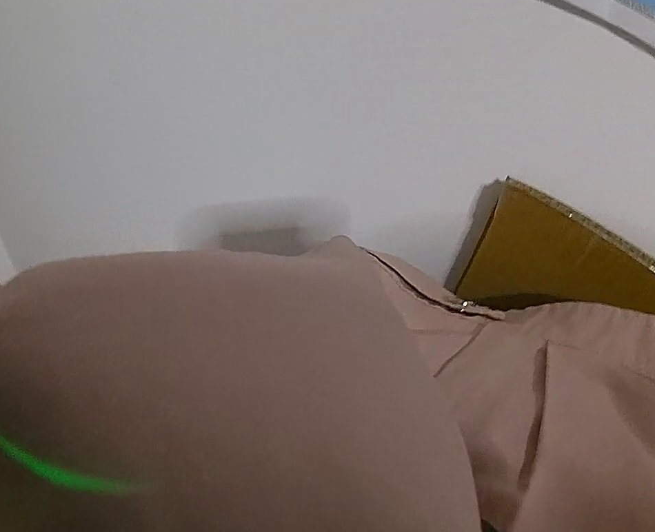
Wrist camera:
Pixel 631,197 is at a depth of 178 mm.
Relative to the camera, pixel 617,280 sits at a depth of 195 mm.
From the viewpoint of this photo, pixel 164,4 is 254 mm away.
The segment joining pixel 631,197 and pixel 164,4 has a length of 321 mm.
